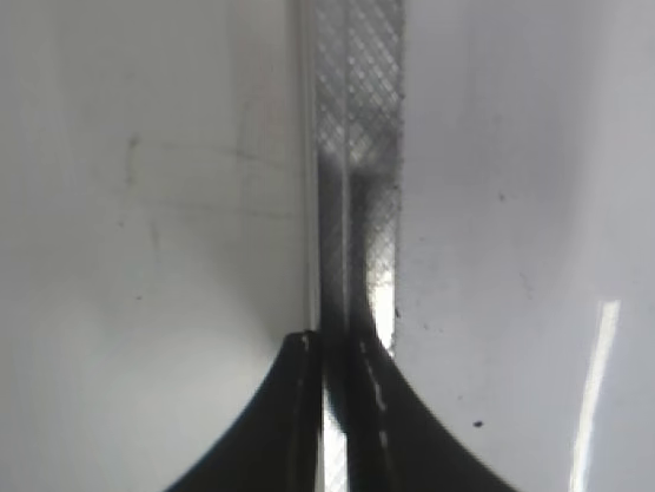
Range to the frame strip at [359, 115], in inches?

Looks like 4.3 in.

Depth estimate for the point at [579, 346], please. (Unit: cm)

About 13.6 cm from the camera.

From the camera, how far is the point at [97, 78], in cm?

Roughly 10.5 cm.

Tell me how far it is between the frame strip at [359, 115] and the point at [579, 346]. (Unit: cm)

About 7.5 cm, straight-line.

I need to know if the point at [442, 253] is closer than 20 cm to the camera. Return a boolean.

true

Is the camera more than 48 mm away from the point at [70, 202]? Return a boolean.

true

